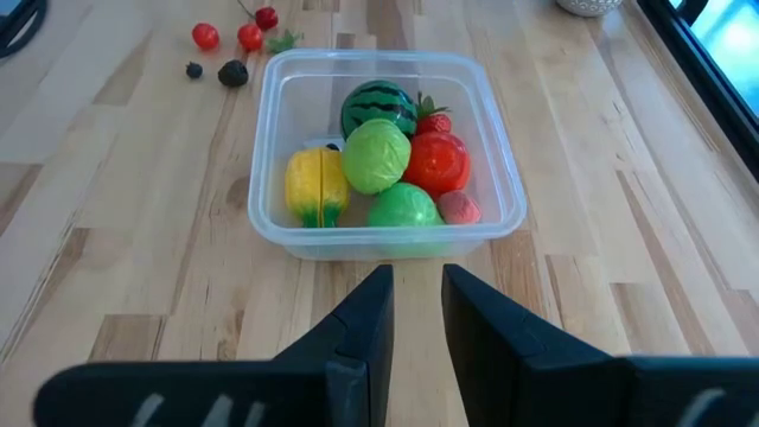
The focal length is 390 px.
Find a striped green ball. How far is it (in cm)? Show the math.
Position in the image: (380, 109)
Edges: (341, 110), (415, 108)
Size in the image = sqrt((415 - 341)^2 + (110 - 108)^2) = 74 px
Physical size: about 5.8 cm
Distance = focal length * physical size / size in the image = 390 * 5.8 / 74 = 30.6 cm
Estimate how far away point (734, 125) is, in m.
0.40
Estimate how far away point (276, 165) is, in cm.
27.4
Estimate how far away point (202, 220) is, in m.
0.29
